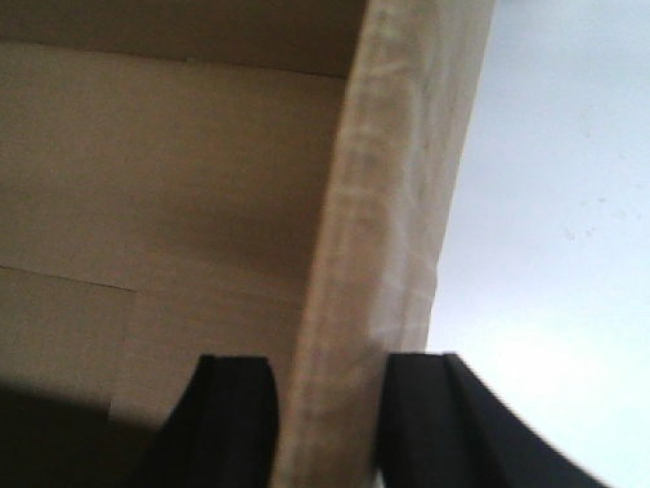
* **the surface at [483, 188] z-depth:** 49 centimetres
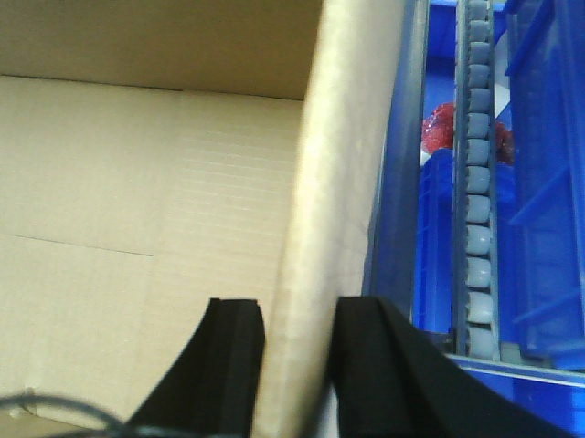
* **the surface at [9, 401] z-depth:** 32 centimetres
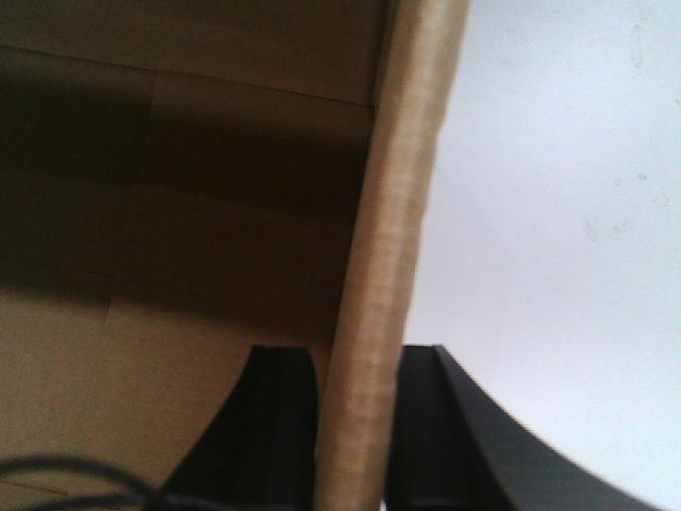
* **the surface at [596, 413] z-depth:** 32 centimetres
